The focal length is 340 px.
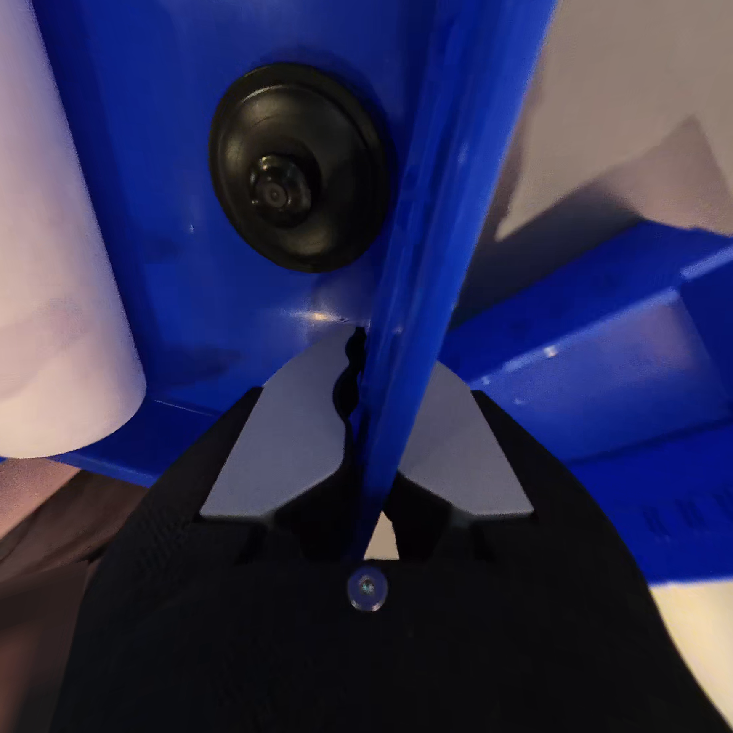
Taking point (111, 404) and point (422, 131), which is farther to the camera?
point (111, 404)

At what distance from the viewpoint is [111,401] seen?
0.462 ft

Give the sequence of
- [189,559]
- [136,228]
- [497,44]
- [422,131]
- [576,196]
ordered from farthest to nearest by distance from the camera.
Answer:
[576,196] → [136,228] → [422,131] → [189,559] → [497,44]

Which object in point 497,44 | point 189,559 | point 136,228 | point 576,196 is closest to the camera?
point 497,44

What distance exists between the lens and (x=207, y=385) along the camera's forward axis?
0.653 feet

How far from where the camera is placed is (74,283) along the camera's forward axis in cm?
11.3

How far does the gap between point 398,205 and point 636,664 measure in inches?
4.80

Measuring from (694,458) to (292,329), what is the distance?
1.057 feet

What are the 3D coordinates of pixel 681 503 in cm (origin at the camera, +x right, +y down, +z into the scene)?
(23.5, 10.1, 25.4)

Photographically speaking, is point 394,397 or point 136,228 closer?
point 394,397

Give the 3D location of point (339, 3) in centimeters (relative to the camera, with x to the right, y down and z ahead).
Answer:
(-0.7, -9.7, 8.6)

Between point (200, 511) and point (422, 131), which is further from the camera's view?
point (422, 131)

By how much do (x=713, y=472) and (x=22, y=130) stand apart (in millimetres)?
410

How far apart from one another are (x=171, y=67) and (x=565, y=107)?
0.20m

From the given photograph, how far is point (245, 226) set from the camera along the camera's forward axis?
11.2 cm

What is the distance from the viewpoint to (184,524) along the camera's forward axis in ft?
0.21

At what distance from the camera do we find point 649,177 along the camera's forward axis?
189mm

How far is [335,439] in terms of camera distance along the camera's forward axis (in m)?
0.08

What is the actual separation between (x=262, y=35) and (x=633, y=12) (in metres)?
0.19

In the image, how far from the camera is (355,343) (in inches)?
4.75

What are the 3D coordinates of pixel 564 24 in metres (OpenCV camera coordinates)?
(0.100, -0.174, 0.162)

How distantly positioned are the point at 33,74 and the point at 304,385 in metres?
0.11

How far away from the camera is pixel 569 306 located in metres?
0.18
